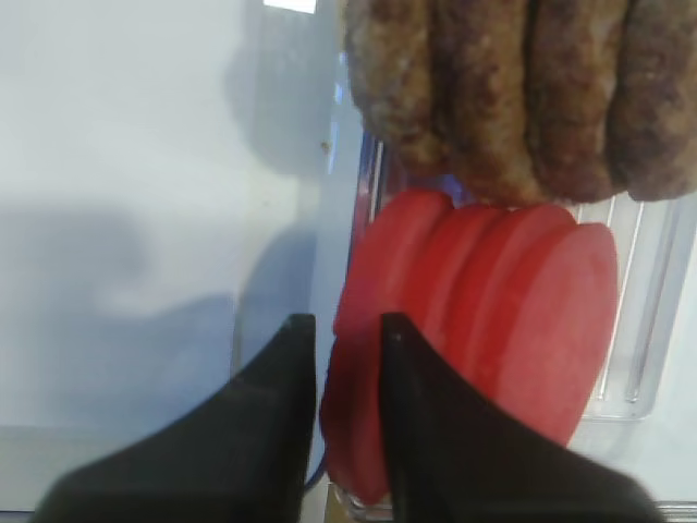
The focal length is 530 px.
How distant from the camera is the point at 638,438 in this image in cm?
21.2

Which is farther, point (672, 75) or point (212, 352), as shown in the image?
point (212, 352)

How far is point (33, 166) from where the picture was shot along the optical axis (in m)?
0.162

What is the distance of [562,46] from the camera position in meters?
0.107

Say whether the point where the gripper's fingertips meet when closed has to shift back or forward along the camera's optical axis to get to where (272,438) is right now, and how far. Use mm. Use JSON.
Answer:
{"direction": "back", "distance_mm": 54}

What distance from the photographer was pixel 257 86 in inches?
6.48

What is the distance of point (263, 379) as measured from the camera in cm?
8.7

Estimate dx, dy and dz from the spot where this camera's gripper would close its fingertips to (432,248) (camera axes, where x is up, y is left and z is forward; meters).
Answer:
(0.024, -0.020, 0.008)

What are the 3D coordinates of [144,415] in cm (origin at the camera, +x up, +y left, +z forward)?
(-5.8, 7.0, 18.1)

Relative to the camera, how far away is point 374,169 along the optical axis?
13.8cm

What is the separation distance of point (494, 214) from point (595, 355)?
7.0 centimetres

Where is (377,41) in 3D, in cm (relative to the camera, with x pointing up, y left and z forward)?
(3.7, -0.5, 9.7)

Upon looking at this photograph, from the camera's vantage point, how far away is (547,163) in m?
0.124

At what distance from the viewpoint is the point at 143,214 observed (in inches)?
6.64

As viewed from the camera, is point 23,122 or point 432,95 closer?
point 432,95

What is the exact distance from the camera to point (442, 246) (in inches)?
5.15

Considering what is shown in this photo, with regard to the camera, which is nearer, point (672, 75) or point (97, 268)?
point (672, 75)

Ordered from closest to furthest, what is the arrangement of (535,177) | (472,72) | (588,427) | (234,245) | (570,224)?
(472,72), (535,177), (570,224), (234,245), (588,427)

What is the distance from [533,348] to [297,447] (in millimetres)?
78

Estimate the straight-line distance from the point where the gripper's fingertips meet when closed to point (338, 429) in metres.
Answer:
0.018

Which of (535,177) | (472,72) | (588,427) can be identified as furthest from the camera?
(588,427)

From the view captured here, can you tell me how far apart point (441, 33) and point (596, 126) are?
0.138 ft

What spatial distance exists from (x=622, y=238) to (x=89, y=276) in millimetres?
182

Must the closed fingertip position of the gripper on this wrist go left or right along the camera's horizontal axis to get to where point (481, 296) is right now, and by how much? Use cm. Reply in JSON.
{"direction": "right", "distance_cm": 3.2}

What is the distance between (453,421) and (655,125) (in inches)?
3.34

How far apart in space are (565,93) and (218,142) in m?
0.103

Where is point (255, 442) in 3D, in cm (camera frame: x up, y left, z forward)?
(-2.4, 1.2, 6.6)
